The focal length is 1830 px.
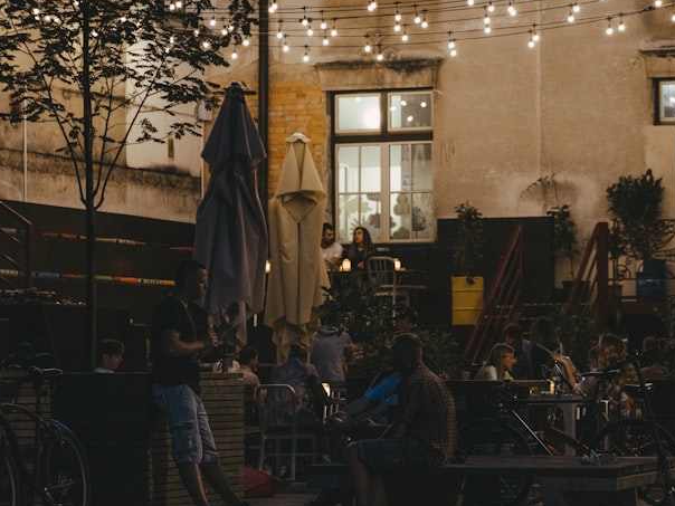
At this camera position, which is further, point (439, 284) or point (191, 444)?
point (439, 284)

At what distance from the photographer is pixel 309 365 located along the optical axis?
615 inches

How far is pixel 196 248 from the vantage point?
48.4 feet

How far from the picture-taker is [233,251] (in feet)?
48.5

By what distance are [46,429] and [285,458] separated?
6.57m

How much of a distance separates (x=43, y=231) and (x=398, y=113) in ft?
17.9

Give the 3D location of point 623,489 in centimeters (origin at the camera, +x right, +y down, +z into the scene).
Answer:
(158, 131, 1009)

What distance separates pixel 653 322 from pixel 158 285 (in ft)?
19.5

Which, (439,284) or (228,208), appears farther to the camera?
(439,284)

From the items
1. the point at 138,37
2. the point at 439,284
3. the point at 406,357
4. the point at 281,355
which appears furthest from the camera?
the point at 439,284

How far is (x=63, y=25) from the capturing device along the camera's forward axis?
13641 millimetres

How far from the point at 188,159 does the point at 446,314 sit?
13.5ft

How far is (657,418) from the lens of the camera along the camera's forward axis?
1245cm

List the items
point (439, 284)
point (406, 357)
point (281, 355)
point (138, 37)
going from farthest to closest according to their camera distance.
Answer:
1. point (439, 284)
2. point (281, 355)
3. point (138, 37)
4. point (406, 357)

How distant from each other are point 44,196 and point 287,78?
4203 mm

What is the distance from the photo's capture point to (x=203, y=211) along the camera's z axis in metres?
14.8

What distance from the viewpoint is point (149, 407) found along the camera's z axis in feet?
35.5

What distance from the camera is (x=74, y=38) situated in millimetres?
13383

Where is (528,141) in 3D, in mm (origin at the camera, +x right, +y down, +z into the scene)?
(2398, -1406, 22961)

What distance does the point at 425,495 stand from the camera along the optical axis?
1099 centimetres

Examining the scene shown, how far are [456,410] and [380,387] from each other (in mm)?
1098

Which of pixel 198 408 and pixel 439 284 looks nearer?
pixel 198 408

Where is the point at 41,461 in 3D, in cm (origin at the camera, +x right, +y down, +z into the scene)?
(-161, 114, 1003)
